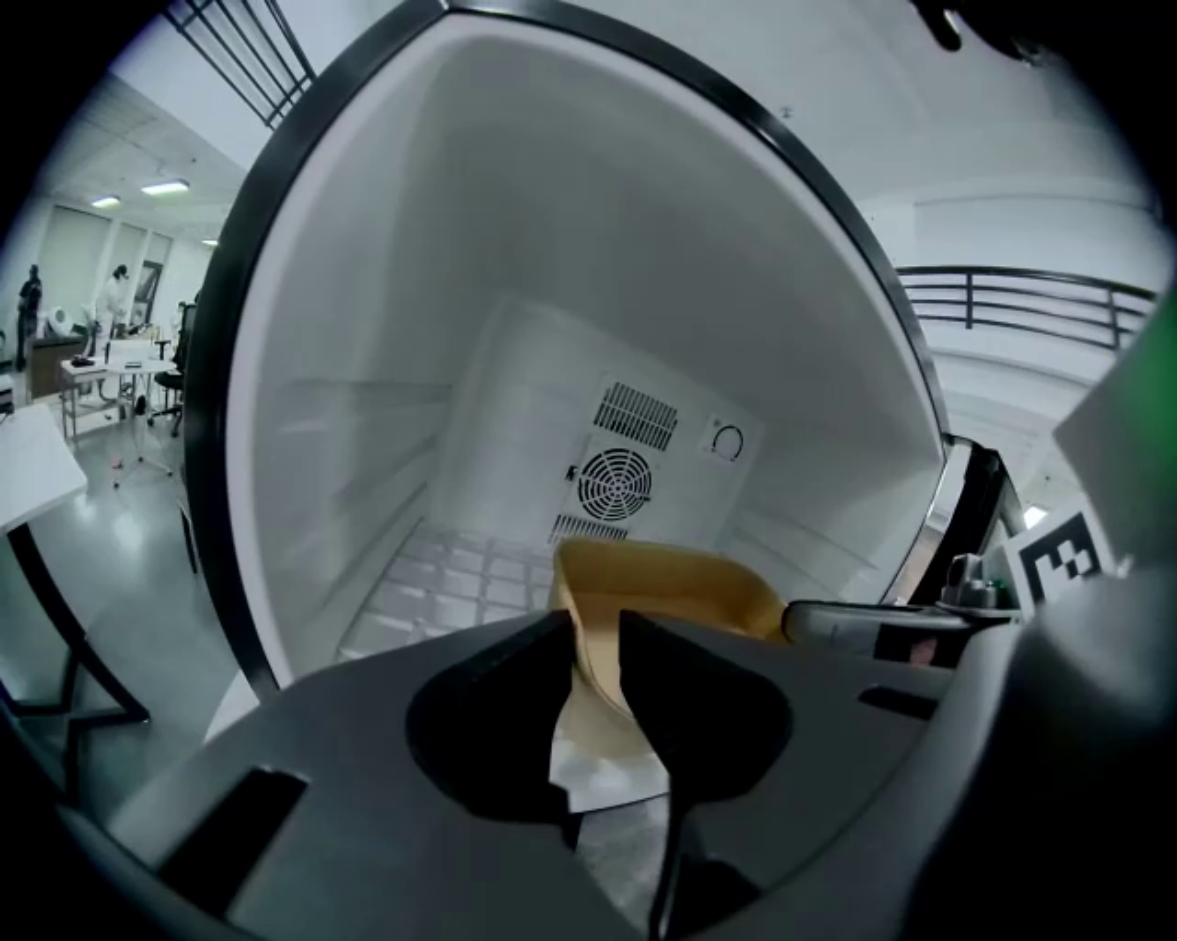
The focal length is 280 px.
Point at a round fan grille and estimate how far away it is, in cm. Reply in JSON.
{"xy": [615, 478], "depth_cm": 27.8}
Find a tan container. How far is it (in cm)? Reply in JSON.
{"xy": [708, 589], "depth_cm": 16.6}
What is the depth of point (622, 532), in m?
0.315
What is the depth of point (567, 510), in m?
0.288
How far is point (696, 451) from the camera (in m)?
0.309
